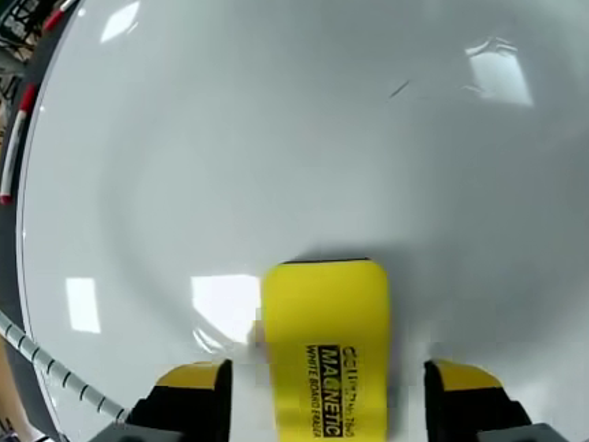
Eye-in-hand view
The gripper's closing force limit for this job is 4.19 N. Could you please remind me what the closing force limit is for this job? The closing force limit for this job is 4.19 N.
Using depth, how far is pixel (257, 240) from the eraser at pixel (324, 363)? Around 2.6 inches.
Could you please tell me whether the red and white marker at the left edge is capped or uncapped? Capped
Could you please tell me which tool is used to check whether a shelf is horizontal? A spirit level
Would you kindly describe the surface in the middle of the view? It is a smooth, glossy white surface that reflects bright lights.
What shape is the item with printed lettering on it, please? Rectangular with rounded corners
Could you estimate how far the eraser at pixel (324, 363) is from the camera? Around 4.0 inches.
